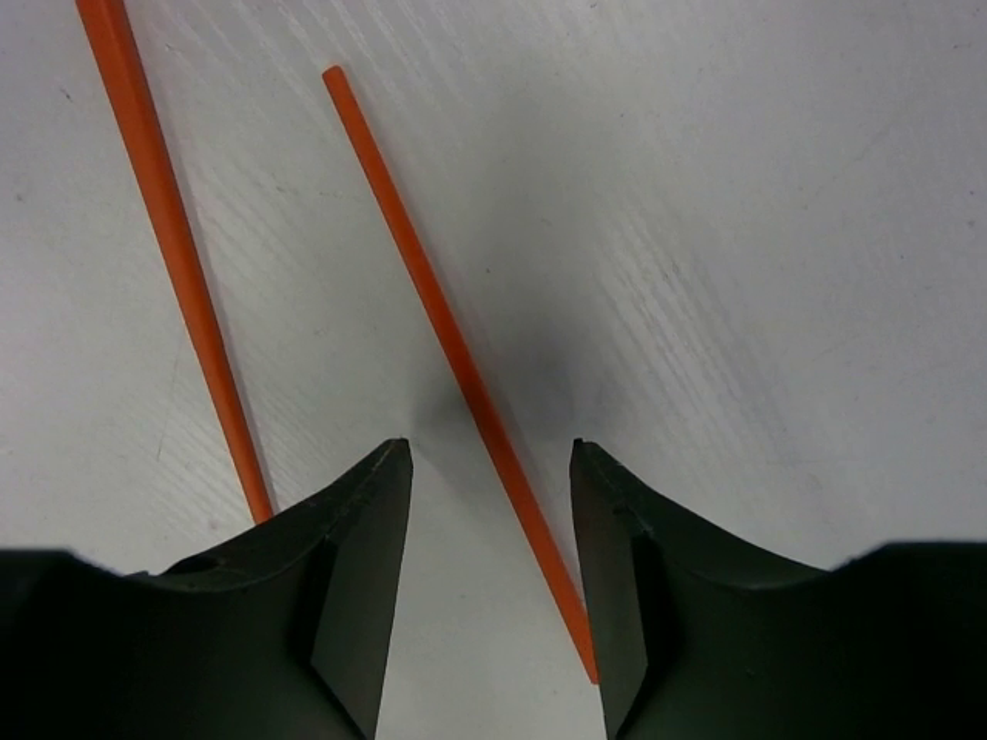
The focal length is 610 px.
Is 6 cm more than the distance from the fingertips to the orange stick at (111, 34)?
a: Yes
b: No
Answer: b: No
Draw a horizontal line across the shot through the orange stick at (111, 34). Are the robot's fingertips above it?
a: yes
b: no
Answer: b: no
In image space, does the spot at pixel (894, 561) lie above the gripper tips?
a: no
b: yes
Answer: a: no
